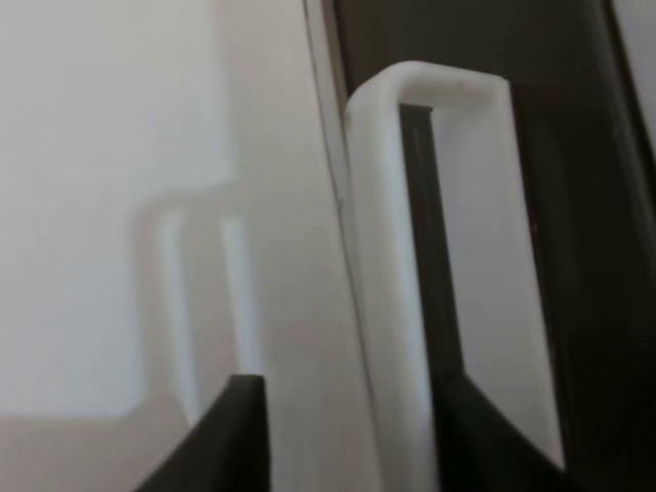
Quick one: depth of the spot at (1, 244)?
Somewhere near 130 millimeters.
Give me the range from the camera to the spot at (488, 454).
I'd estimate 87 millimeters.
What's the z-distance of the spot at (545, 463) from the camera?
It's about 85 millimeters away.
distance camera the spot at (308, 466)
155 millimeters from the camera.
